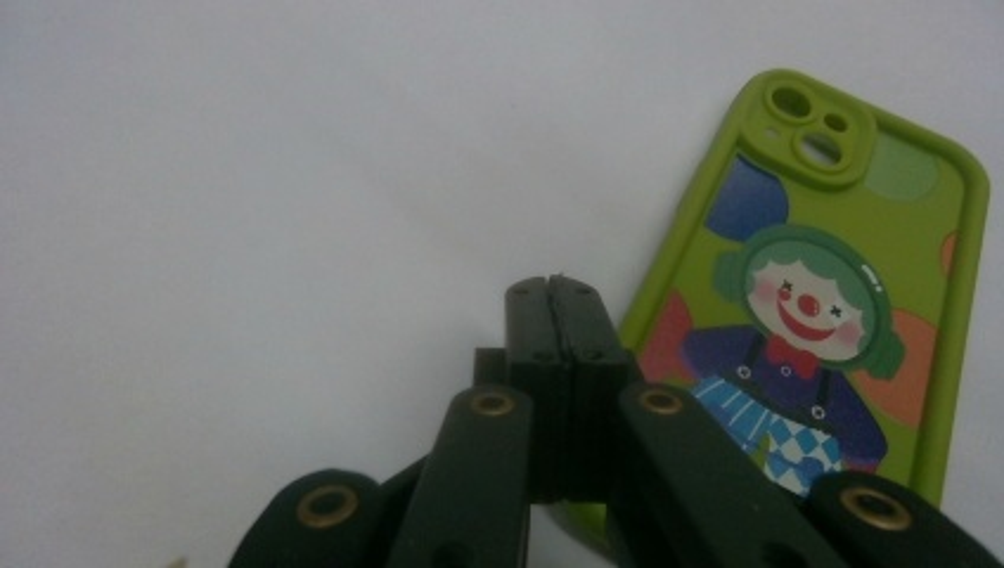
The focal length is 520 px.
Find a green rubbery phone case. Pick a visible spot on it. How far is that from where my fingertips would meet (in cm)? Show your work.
Where the fingertips would meet: at (541, 314), depth ≈ 11.2 cm
Green rubbery phone case: at (799, 311), depth ≈ 12.8 cm
Ahead = object depth − fingertip depth = 12.8 − 11.2 = 1.6 cm
Right of the fingertips ≈ 6.6 cm
Down from the fingertips ≈ 0.0 cm
Distance = √(ahead² + right² + down²) = √(1.6² + 6.6² + 0.0²) = 6.8 cm
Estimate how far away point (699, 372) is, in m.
0.120
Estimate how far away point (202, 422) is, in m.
0.118
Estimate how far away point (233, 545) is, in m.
0.108
